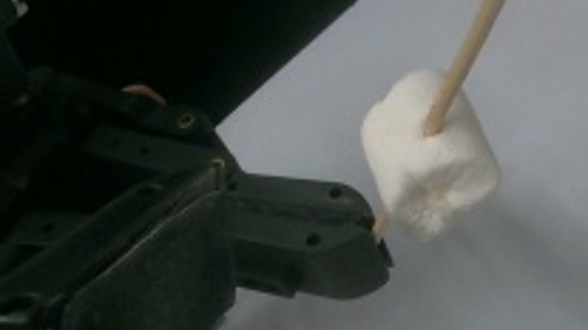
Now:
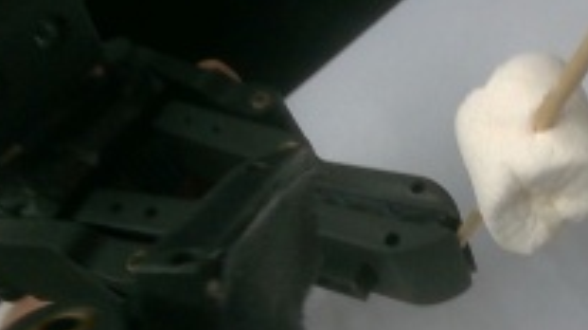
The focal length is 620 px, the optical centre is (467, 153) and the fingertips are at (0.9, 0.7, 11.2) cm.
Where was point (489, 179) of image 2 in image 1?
[389, 179]
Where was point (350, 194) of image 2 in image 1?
[274, 202]
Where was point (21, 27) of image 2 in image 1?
out of view
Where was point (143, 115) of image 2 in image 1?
[71, 139]
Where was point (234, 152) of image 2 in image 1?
[161, 170]
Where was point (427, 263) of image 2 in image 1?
[346, 260]
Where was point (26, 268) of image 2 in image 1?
out of view
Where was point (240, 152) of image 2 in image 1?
[166, 170]
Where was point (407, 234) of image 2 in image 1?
[327, 235]
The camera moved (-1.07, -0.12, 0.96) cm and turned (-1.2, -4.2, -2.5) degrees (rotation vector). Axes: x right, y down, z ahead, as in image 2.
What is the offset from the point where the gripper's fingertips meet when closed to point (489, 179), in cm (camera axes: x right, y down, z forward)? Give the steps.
Match in image 1: (389, 179)
Lens distortion: small
With the camera's turn undone = (389, 179) rotated by (1.2, 4.2, 2.5) degrees = (434, 163)
Disparity in x = 434 - 489 = -55 px
Pixels from centre = 434 - 467 = -33 px
Depth = (focal length · move right - pixels from centre · move ahead) / disparity = (620 · (-1.07) - (-33) · 0.96) / (-55) = (-663.4 - (-31.68)) / (-55) = -631.72 / (-55) = 11.5 cm
Right of the camera = (x - centre x) · depth / focal length = (489 - 467) · 11.5 / 620 = 0.4 cm
Down from the camera = (y - centre y) · depth / focal length = (179 - 153) · 11.5 / 620 = 0.5 cm
From the fingertips = (right, down, depth) - fingertips = (0.4, 0.5, 11.5) - (0.9, 0.7, 11.2) = (-0.5, -0.2, 0.3) cm
Between the fingers? yes
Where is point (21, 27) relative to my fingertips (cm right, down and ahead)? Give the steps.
Match in image 1: out of view, so can't triangulate
Estimated depth ≈ 15.1 cm
Right of the camera = (x - centre x) · depth / focal length = (21 - 467) · 15.1 / 620 = -10.9 cm
Down from the camera = (y - centre y) · depth / focal length = (27 - 153) · 15.1 / 620 = -3.1 cm
From the fingertips = (right, down, depth) - fingertips = (-10.9, -3.1, 15.1) - (0.9, 0.7, 11.2) = (-11.8, -3.8, 3.9) cm
Between the fingers? no
